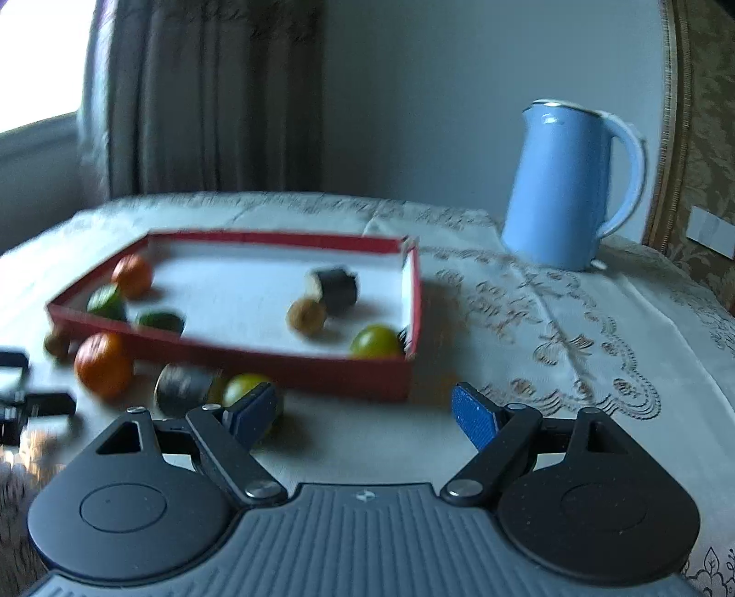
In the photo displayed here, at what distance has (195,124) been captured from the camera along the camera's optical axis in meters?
0.827

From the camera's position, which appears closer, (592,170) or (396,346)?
(396,346)

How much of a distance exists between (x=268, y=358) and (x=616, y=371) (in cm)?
27.2

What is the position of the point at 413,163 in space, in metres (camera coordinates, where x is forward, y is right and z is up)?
(1.156, 0.174, 0.511)

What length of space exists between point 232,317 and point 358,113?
116.3cm

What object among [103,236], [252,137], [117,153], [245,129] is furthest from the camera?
[252,137]

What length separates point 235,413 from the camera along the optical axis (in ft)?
0.310

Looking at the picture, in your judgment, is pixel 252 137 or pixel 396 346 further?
pixel 252 137

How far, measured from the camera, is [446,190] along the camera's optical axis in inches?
45.09

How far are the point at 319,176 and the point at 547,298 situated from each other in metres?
1.218

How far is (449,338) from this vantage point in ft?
0.875

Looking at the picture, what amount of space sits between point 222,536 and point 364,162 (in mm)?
1333

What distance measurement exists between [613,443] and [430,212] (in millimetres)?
568

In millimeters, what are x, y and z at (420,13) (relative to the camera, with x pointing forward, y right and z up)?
(882, 196, 1042)

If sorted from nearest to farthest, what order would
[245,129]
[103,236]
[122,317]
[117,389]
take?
[117,389] < [122,317] < [103,236] < [245,129]

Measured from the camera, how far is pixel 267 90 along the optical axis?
105.7cm

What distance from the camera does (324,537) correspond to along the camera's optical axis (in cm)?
4.5

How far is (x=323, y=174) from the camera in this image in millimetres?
1351

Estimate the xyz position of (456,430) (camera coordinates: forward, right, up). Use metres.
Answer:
(0.186, 0.053, -0.072)

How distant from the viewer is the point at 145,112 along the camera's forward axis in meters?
0.662

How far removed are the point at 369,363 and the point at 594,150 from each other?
1.344 feet

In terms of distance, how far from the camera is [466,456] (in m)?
0.170

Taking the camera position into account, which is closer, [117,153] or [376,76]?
[117,153]
